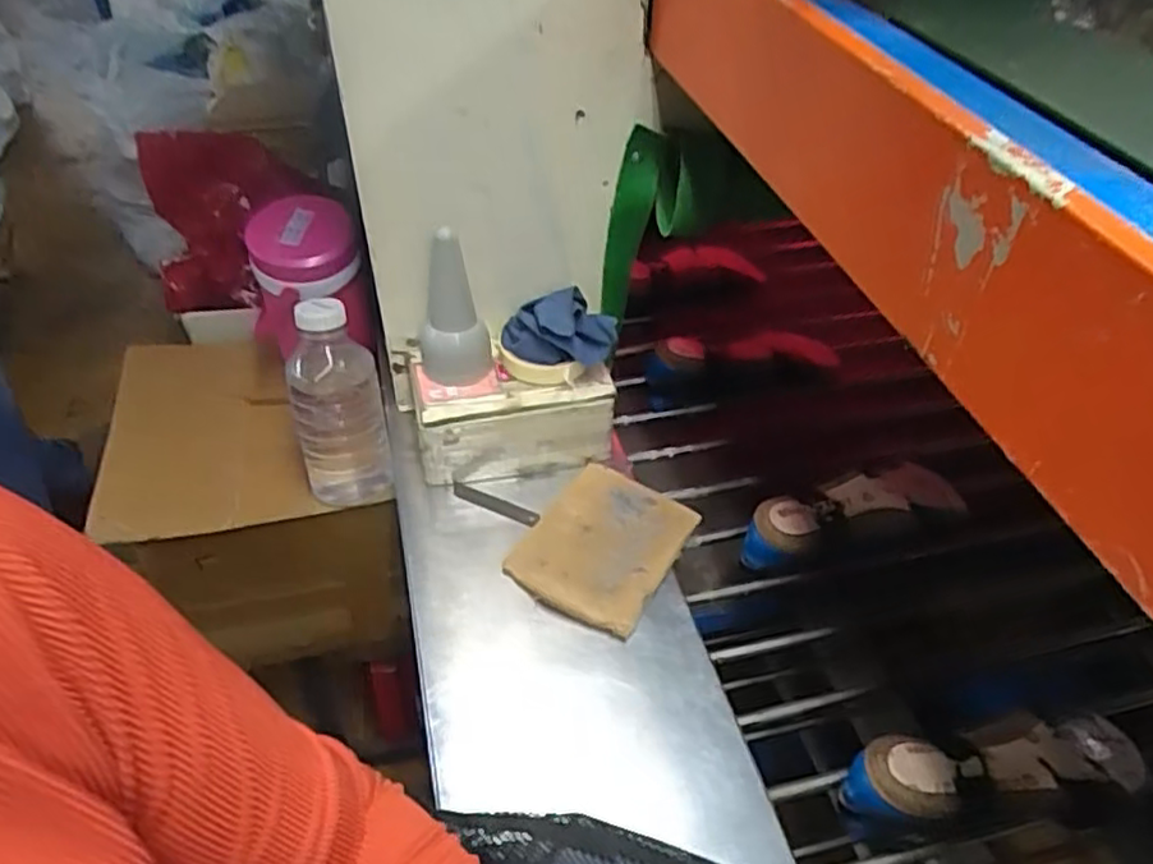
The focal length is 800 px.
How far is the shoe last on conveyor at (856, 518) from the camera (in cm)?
80.4
